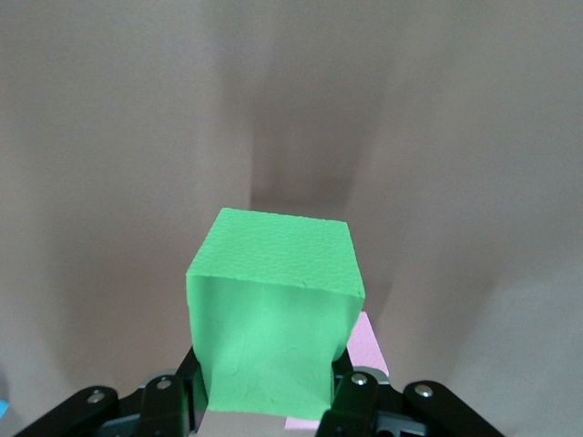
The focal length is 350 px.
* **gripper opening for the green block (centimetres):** 5.6
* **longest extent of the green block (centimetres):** 8.1
